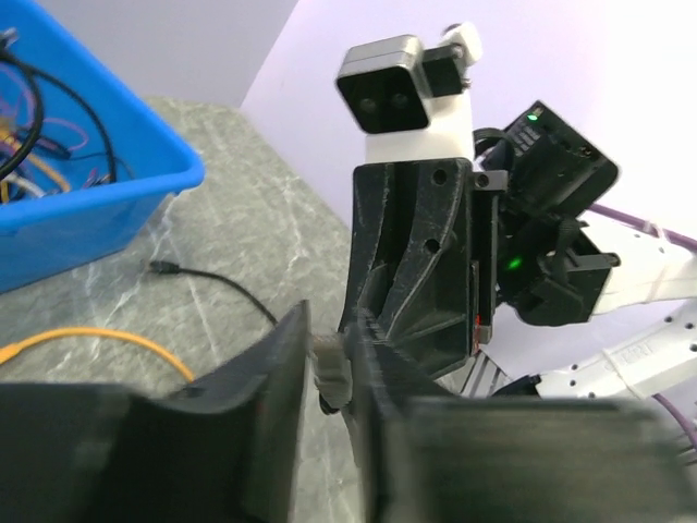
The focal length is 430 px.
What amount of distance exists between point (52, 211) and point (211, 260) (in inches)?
10.12

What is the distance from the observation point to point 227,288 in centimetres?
51.3

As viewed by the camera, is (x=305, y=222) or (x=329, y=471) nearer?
(x=329, y=471)

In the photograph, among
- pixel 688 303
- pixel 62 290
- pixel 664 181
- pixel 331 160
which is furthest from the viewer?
pixel 331 160

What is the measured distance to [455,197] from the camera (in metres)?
0.190

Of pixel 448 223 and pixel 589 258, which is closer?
pixel 448 223

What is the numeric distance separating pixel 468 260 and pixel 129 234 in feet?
1.175

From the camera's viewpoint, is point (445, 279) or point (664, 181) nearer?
point (445, 279)

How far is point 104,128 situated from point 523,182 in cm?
39.4

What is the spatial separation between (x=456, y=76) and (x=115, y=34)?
1.934 feet

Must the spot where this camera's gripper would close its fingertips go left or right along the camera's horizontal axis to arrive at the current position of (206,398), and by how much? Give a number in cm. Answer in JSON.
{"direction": "left", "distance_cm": 1.8}

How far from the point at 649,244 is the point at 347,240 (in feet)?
1.709

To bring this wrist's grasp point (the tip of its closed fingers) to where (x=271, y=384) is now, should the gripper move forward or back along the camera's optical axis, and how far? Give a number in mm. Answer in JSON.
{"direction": "back", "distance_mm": 68}

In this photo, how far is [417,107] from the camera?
0.689 ft

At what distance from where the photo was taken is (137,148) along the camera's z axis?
1.434 feet

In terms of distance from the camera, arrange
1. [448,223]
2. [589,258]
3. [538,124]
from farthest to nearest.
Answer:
[589,258] > [538,124] > [448,223]

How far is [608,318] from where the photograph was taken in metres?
0.693

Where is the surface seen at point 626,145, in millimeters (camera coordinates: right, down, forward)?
(402, -171, 606)

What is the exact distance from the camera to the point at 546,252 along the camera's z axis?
0.290 metres

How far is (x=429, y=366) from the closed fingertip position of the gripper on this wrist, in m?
0.077

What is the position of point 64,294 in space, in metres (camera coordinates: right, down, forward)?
(-0.254, 0.027, 0.380)

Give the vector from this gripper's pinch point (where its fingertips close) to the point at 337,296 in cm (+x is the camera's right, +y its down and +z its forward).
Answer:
(-0.9, 3.1, 49.3)

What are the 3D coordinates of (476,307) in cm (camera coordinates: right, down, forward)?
(6.5, 2.2, 21.2)

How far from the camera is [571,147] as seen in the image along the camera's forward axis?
0.782ft

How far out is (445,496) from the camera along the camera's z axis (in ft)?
0.096

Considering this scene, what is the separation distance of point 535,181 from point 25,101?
496 millimetres

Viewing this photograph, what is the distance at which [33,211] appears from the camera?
0.263 m
